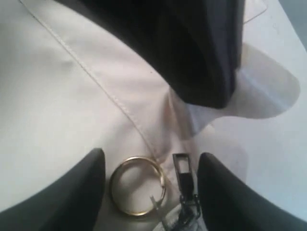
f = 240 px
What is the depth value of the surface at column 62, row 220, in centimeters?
6.4 centimeters
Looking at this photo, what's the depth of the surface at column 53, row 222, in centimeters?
6.0 centimeters
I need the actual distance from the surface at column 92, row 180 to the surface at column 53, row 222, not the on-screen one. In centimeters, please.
3.9 centimeters
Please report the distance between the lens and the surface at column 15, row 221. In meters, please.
0.060 meters
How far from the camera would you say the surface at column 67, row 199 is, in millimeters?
73 millimeters
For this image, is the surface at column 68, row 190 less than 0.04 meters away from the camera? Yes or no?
no
